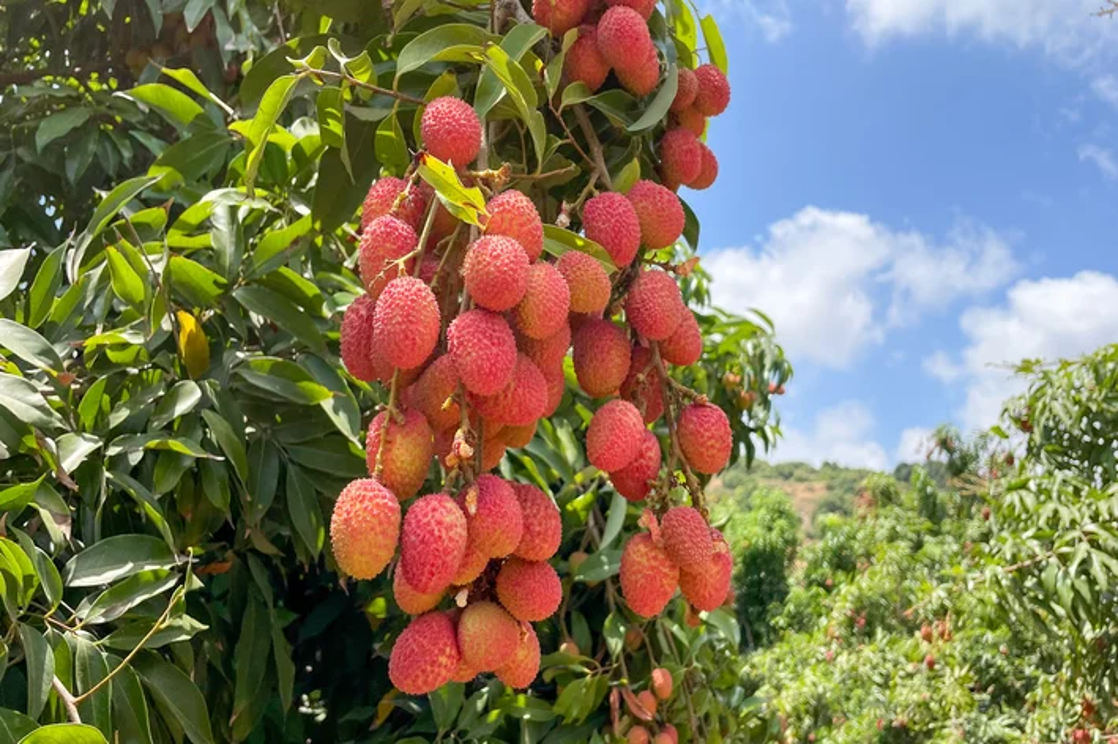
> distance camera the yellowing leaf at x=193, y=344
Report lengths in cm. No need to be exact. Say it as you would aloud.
Seventy-seven centimetres.
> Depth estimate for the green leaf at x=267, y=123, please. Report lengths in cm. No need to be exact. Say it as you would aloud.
Fifty-six centimetres.
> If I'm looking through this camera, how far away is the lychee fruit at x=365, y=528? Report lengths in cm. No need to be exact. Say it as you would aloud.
Forty-seven centimetres.
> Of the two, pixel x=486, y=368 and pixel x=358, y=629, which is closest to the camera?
Pixel x=486, y=368.
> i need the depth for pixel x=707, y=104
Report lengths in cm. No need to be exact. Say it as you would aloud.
Sixty centimetres.
